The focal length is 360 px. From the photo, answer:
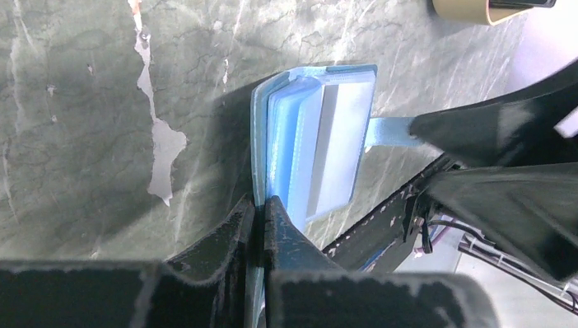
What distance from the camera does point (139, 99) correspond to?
12.8 cm

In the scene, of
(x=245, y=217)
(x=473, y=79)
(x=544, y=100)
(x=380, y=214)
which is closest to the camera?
(x=245, y=217)

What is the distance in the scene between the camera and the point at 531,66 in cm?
60.0

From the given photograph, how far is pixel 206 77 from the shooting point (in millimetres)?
146

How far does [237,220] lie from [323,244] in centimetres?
18.2

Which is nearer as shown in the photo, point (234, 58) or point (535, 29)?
point (234, 58)

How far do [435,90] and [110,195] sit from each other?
314 mm

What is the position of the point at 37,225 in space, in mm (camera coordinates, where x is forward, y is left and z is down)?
(116, 85, 21)

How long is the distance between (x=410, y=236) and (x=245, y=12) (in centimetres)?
35.8

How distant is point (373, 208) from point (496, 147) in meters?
0.12

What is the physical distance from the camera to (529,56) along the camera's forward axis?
0.60 m

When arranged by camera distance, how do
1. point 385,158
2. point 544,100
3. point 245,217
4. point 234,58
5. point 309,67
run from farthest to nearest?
point 385,158, point 544,100, point 309,67, point 234,58, point 245,217

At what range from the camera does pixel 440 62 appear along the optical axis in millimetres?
332

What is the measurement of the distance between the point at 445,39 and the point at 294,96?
0.780ft

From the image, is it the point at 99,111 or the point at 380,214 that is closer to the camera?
the point at 99,111

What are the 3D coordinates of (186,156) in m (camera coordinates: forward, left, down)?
(0.153, 0.045, -0.003)

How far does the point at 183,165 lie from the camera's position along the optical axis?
15.3 centimetres

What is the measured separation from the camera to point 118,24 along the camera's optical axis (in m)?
0.11

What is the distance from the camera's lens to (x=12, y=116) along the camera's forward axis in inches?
3.96

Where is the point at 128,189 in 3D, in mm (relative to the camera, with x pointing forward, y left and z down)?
(137, 63, 10)

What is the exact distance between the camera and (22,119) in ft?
0.34

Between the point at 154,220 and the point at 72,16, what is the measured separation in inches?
3.33
